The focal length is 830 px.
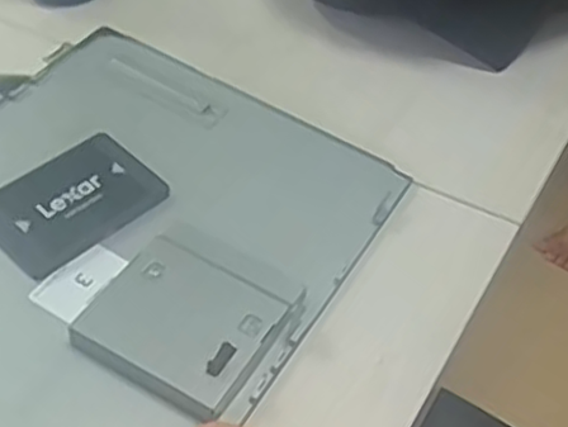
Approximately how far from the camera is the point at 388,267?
52.4cm

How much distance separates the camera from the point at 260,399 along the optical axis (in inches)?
18.00

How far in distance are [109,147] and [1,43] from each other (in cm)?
22.5

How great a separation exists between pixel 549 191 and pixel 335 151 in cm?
119.9

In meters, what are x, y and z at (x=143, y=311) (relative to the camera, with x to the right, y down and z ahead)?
(-0.075, 0.052, 0.468)

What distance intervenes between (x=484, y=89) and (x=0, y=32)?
412 mm

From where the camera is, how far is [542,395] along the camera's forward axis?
1387 millimetres

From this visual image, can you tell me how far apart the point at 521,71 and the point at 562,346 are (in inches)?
36.24

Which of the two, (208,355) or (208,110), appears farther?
(208,110)

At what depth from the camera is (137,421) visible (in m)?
0.446

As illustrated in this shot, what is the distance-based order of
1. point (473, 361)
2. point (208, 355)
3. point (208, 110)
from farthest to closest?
point (473, 361)
point (208, 110)
point (208, 355)

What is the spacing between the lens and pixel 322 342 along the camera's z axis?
479 mm

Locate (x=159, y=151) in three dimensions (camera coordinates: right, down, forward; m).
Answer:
(-0.082, -0.042, 0.561)

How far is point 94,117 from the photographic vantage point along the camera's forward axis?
1.883 feet

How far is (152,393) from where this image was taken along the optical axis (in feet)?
1.474

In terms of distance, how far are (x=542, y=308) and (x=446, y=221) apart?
3.307 feet

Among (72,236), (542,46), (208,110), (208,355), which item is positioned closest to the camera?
(208,355)

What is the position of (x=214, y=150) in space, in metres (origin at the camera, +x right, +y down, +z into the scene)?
(-0.046, -0.043, 0.567)

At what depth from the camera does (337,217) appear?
542 millimetres

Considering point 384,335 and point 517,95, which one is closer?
point 384,335

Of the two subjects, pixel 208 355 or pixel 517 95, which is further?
pixel 517 95

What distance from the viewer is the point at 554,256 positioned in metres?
1.544

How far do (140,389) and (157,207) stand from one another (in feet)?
0.411
